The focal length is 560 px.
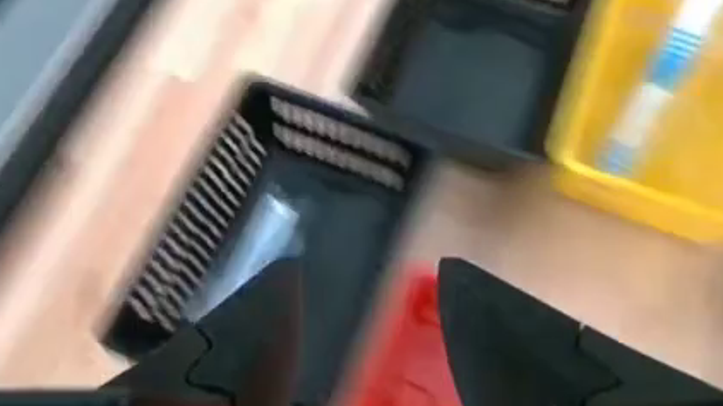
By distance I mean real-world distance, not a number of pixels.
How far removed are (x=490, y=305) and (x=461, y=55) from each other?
0.991 feet

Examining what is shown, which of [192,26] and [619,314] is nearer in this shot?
[619,314]

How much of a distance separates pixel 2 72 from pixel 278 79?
1.107 meters

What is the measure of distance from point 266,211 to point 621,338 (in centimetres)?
20.2

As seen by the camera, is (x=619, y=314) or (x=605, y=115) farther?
(x=605, y=115)

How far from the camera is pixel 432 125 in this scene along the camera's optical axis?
0.305 m

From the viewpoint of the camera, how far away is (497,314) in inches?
3.17

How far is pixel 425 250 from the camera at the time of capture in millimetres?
316

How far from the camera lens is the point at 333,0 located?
0.378 metres

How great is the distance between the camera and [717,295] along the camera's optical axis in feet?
1.013

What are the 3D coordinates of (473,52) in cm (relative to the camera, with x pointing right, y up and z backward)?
(7.2, 9.7, -36.1)

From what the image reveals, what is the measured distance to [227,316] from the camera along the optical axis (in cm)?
7.9

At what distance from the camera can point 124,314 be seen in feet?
0.847

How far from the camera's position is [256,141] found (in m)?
0.310

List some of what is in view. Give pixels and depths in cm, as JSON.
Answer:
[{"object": "toothbrush", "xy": [703, 4], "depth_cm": 30.3}]

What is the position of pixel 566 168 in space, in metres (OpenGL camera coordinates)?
(0.103, 0.017, -0.287)

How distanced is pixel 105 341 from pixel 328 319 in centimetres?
11.2
